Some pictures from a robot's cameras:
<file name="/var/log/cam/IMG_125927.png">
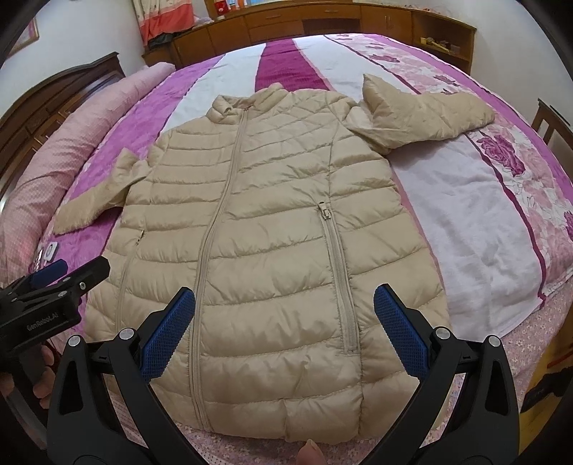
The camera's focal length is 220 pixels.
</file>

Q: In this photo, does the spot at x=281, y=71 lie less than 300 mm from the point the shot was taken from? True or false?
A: False.
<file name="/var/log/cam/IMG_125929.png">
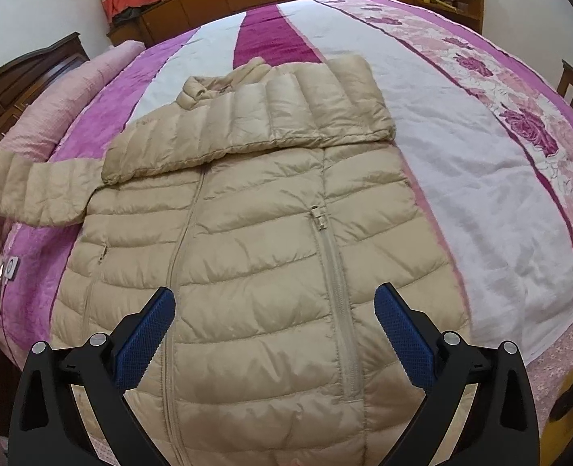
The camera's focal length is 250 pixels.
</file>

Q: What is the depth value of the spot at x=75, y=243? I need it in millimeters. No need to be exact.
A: 283 mm.
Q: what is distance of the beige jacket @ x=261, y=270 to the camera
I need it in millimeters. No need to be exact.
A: 183 mm.
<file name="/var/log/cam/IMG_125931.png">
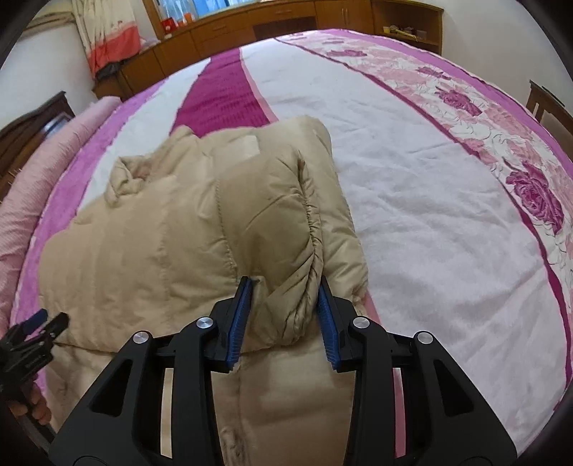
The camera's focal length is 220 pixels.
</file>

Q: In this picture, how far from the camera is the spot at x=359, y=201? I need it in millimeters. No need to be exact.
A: 177 mm.
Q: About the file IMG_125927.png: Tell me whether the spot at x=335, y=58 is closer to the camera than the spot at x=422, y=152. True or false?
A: False.
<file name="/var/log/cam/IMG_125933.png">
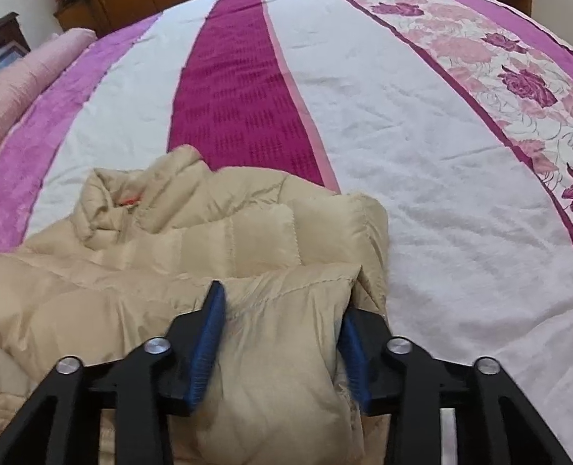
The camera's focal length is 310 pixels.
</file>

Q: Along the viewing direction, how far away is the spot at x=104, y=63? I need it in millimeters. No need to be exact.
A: 778 mm.
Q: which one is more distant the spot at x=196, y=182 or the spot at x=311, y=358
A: The spot at x=196, y=182.
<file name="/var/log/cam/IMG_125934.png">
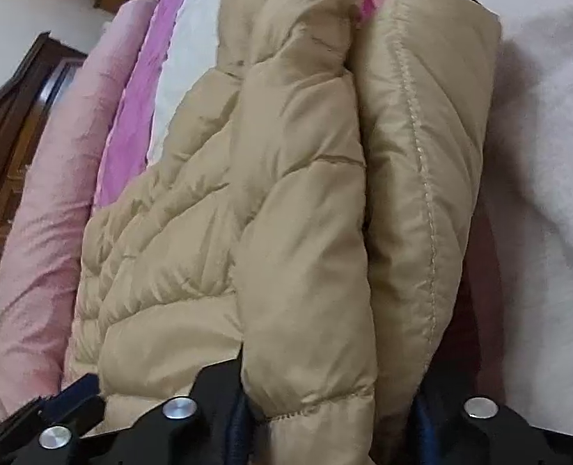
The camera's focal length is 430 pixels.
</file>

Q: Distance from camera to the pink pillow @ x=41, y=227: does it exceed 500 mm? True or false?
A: True.
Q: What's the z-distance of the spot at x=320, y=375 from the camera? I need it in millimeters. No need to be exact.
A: 87 mm.
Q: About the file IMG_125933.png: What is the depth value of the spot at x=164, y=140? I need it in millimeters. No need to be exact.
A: 392 mm.
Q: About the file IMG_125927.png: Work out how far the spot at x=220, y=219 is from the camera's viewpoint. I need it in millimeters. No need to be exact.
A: 243 mm.
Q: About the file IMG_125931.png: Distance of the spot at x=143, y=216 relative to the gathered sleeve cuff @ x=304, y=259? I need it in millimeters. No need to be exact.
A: 130 mm.
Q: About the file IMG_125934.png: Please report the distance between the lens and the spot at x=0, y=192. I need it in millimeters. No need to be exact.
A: 1389 mm.
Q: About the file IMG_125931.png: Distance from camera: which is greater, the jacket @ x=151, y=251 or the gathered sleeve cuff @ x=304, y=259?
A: The jacket.
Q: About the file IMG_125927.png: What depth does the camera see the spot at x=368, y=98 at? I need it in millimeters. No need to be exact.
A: 291 mm.
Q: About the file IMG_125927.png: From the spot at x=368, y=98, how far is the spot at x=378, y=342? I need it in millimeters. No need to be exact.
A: 343 mm.
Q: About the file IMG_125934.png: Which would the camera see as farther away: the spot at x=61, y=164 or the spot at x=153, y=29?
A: The spot at x=153, y=29.
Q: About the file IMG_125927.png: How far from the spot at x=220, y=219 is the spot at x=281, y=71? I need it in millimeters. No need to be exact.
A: 595 mm.
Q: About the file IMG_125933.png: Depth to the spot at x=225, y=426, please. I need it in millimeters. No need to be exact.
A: 85 mm.
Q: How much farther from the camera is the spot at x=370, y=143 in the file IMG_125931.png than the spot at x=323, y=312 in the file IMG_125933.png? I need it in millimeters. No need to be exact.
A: 110 mm.
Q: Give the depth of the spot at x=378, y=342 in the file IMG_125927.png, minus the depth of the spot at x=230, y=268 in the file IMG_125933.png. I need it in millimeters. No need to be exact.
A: -70 mm.
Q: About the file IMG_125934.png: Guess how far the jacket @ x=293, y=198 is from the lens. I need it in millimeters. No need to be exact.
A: 105 mm.
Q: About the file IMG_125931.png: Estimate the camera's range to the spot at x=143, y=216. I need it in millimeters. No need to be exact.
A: 146 mm.
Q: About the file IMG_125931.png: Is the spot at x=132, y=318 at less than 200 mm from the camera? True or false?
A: True.
